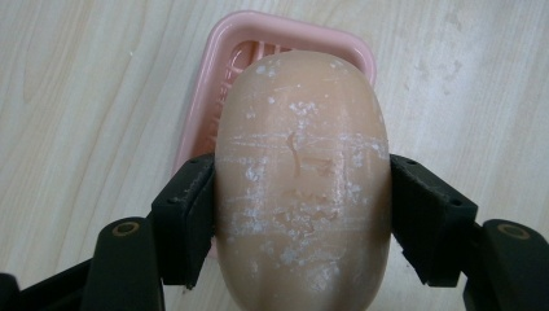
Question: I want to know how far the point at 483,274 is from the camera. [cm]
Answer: 6.3cm

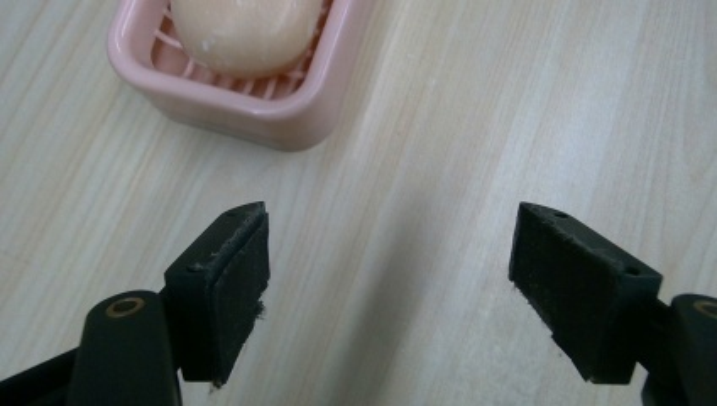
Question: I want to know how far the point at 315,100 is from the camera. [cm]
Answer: 13.0cm

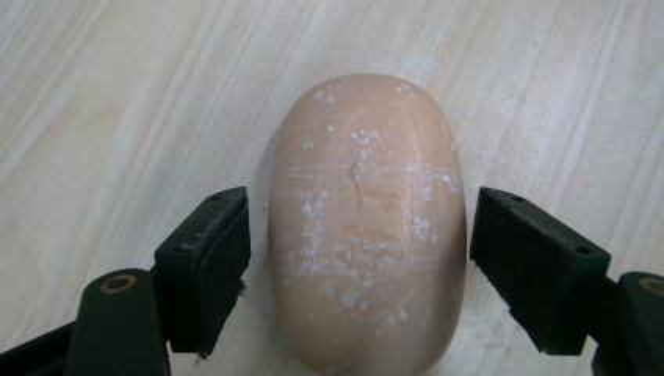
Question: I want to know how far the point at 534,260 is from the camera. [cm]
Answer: 7.2cm

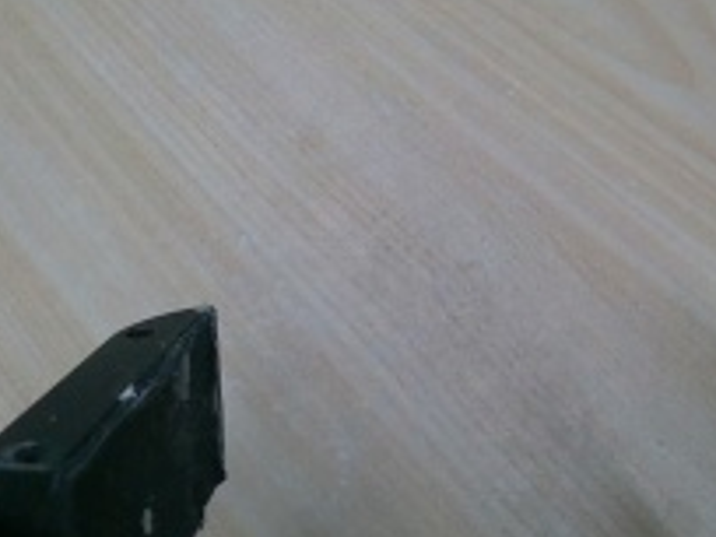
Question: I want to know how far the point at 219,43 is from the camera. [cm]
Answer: 16.5cm

